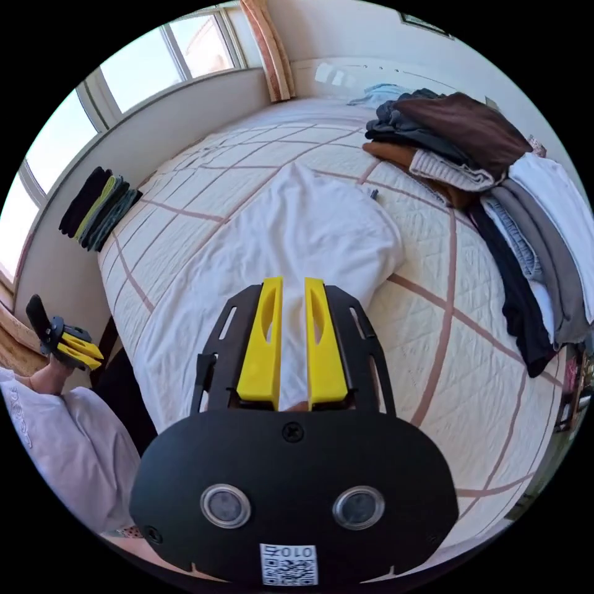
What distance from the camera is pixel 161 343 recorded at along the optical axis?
20.6 centimetres

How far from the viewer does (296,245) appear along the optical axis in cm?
22.8

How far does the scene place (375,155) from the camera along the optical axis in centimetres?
32.9

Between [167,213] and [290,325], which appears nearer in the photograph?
[290,325]

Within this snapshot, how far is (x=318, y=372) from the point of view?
0.222ft

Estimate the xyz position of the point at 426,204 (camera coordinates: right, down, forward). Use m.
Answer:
(0.250, -0.191, 0.248)

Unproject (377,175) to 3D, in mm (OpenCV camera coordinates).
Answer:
(176, -281, 298)

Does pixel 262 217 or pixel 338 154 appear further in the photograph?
pixel 338 154

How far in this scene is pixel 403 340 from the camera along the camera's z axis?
171 millimetres

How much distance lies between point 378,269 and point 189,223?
39.8 cm

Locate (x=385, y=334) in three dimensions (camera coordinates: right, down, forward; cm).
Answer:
(9.9, 3.6, 17.8)

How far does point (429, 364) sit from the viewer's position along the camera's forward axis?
154 millimetres

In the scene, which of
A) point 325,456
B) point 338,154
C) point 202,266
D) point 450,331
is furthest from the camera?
point 338,154

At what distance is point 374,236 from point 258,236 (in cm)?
17.1

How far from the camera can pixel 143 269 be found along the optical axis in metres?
0.299

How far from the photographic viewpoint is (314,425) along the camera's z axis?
0.152ft

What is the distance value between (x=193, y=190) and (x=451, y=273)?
65.0cm

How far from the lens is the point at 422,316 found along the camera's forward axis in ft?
0.580

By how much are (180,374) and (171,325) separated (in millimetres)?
73

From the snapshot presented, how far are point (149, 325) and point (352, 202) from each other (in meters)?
0.384

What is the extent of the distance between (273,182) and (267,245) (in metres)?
0.190

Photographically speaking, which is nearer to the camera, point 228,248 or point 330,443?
point 330,443

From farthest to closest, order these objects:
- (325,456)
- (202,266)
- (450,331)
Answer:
(202,266)
(450,331)
(325,456)
